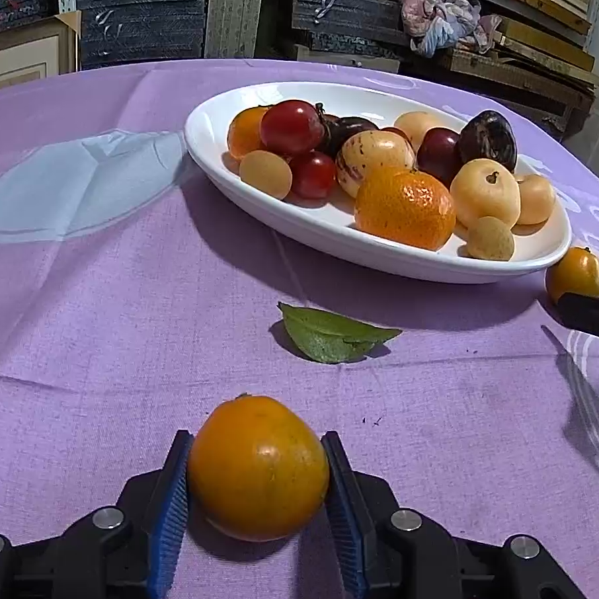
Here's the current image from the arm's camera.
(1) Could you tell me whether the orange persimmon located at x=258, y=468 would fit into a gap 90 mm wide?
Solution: Yep.
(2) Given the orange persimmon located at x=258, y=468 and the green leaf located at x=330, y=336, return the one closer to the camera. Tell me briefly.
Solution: Pretty sure it's the orange persimmon.
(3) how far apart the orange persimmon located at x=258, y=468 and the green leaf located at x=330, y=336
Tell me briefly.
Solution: Roughly 80 mm in a straight line.
